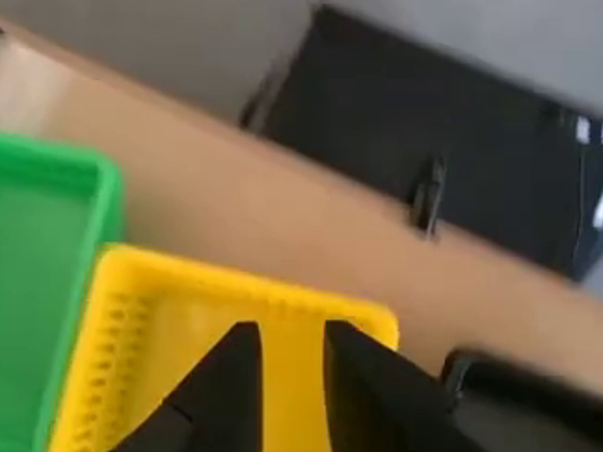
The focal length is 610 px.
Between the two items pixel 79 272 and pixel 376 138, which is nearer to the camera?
pixel 79 272

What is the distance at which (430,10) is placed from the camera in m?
1.07

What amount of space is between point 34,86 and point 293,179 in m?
0.14

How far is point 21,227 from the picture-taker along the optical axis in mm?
276

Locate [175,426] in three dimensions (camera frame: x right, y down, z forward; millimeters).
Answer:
(-14, 22, 65)

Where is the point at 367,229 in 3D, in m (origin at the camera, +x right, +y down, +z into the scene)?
(0.030, 0.002, 0.285)

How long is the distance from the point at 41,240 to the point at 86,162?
0.06 metres

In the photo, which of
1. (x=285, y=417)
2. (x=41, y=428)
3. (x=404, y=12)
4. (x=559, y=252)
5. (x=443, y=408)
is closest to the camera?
(x=443, y=408)

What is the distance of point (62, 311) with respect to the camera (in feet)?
0.88

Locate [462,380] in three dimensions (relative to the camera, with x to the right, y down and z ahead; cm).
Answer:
(6.2, 6.0, 24.2)

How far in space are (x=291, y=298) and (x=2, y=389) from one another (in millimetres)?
150

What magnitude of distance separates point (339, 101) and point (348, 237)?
235 mm

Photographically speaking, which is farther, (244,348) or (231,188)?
(231,188)

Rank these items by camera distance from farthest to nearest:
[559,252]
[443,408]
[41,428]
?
[559,252]
[41,428]
[443,408]

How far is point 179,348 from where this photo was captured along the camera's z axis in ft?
0.87

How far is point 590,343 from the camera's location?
27.7 cm

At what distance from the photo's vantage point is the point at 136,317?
0.834ft

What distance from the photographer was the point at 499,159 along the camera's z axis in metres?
0.49

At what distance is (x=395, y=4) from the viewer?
1.07 m

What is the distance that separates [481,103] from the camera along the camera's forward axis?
1.633ft

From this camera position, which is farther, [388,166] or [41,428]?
[388,166]

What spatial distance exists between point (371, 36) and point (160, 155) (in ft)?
0.91

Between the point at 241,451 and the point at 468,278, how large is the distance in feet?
0.77
